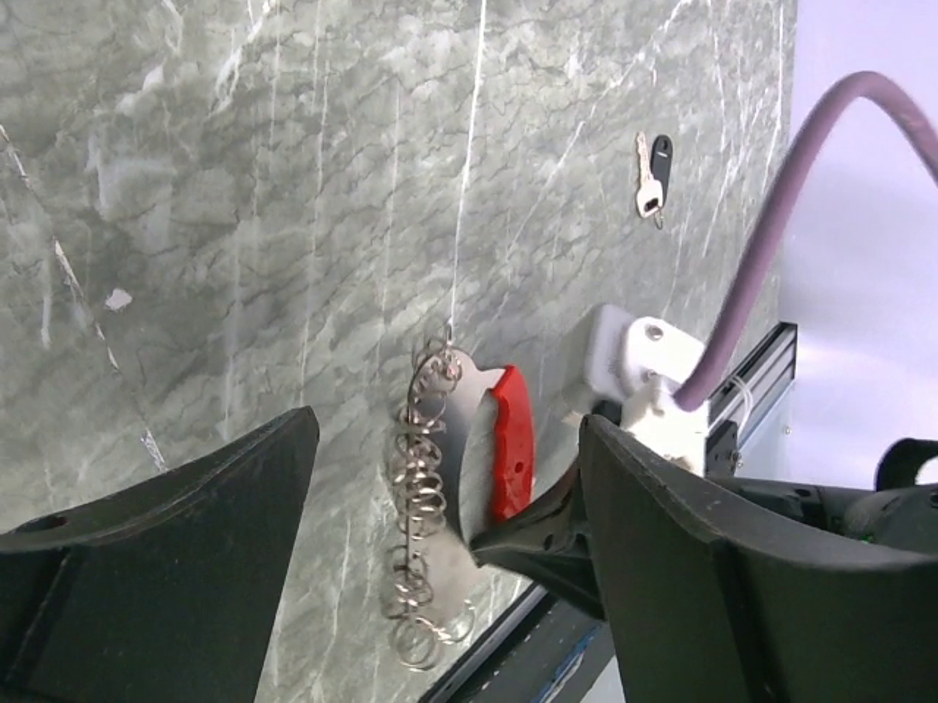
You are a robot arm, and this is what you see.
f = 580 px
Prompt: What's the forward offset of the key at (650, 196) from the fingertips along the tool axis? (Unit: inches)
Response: 9.3

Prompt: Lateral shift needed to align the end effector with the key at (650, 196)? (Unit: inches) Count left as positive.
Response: -4.8

